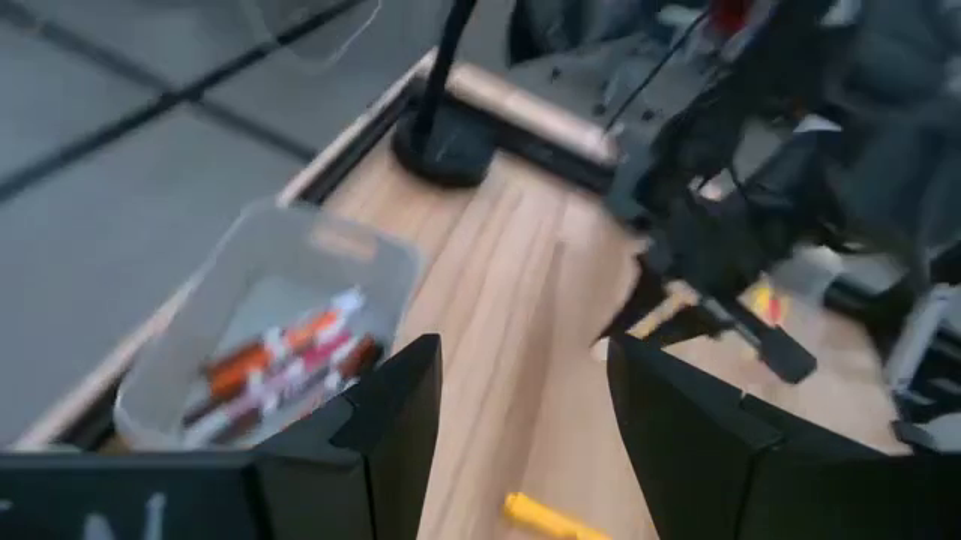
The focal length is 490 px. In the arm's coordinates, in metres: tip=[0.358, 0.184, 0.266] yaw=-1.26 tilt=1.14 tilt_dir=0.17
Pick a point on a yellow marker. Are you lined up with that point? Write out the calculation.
Yellow marker: pixel (529, 512)
Spot straight below the gripper: below the image
Gap right in the image ≈ 0.104 m
Gap up in the image ≈ 0.059 m
Image right, in the arm's axes = (cos(yaw), sin(yaw)) = (cos(-1.26), sin(-1.26)) = (0.306, -0.952)
Image up, in the arm's axes = (-sin(yaw), cos(yaw)) = (0.952, 0.306)
Move = gap right * image right + gap up * image up = 0.104 * (0.306, -0.952) + 0.059 * (0.952, 0.306) = (0.088, -0.081) m
New position = tip + move = (0.358, 0.184) + (0.088, -0.081) = (0.446, 0.103) m
Length of the move = sqrt(0.088^2 + (-0.081)^2) = 0.120 m
Lined up (within 0.02 m)? 0.120 >= 0.02, so no
